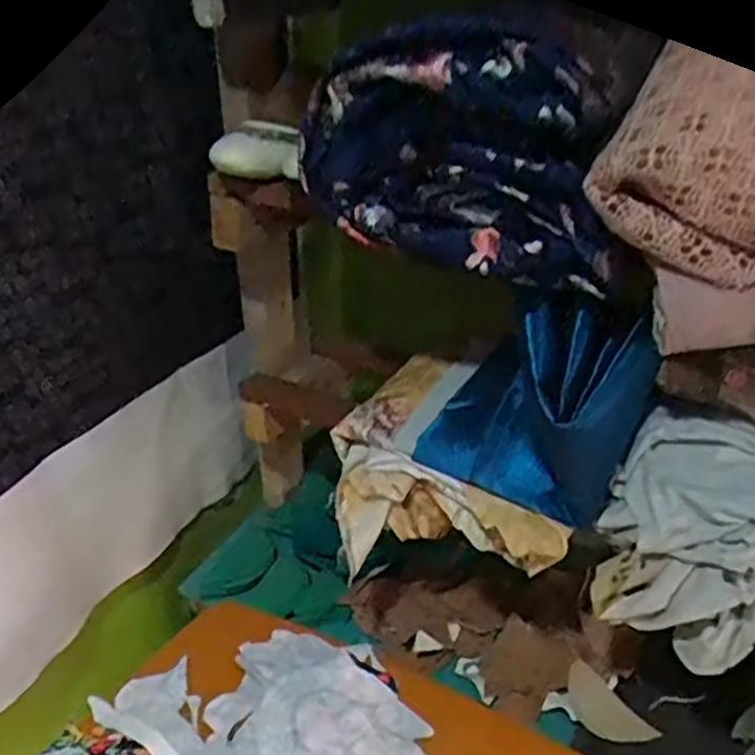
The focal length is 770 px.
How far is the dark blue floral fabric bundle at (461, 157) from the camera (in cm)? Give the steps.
Opposite edges: (302, 122), (614, 122)
Actual size ≈ 25.0 cm
Apparent size = 614 - 302 = 312 px
Distance = focal length × actual size / apparent size = 770 × 25.0 / 312 = 61.7 cm
